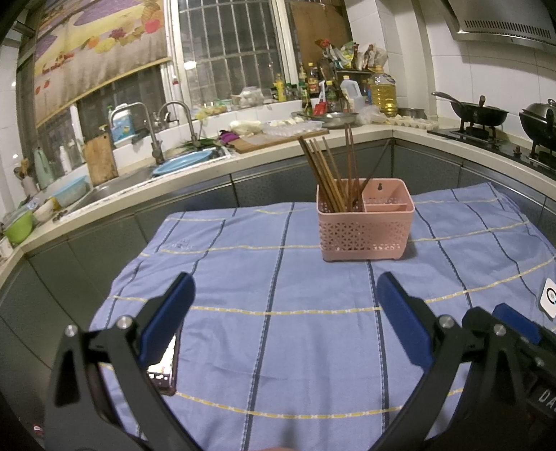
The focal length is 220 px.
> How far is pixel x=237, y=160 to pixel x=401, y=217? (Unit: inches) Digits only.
22.1
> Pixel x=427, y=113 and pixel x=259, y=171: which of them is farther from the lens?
pixel x=427, y=113
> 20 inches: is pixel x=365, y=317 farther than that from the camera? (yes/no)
No.
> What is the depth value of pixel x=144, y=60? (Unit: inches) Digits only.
32.1
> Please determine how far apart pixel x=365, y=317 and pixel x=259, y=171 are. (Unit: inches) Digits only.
23.7
